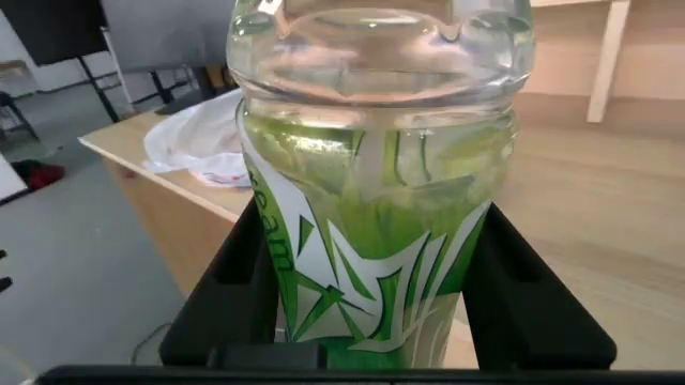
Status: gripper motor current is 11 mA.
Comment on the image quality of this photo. The photo is evenly lit but somewhat soft and blurry.
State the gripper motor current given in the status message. The gripper motor current is 11 mA.
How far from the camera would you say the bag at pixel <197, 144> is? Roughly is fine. approx. 0.64 m
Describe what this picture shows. A clear plastic bottle with a green and white label is held between black gripper fingers, with wooden surfaces, a white plastic bag and a grey floor behind it.
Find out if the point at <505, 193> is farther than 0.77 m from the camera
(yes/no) no
